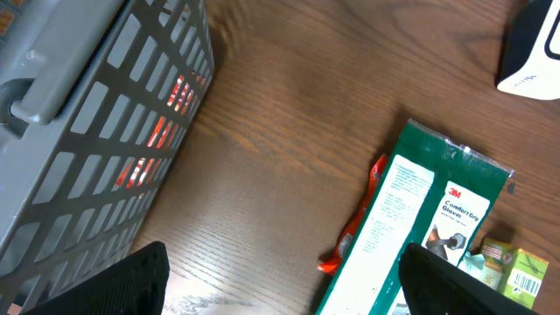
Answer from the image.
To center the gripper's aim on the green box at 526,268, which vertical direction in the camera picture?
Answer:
Down.
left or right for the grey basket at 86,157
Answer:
Left.
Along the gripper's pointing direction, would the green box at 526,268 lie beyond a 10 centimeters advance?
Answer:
Yep.
